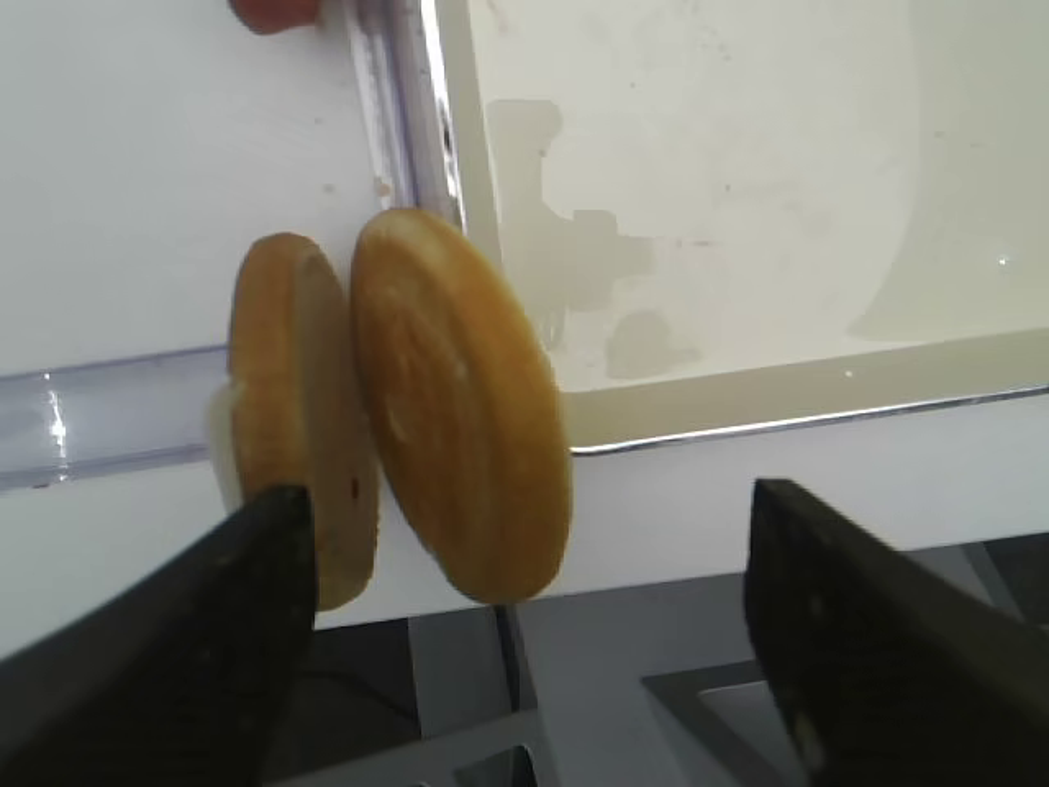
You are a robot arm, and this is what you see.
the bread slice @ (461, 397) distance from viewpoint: 0.167 metres
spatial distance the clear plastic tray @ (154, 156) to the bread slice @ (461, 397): 0.125 metres
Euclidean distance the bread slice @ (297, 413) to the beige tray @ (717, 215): 0.139 metres
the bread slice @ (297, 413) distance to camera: 0.154 metres
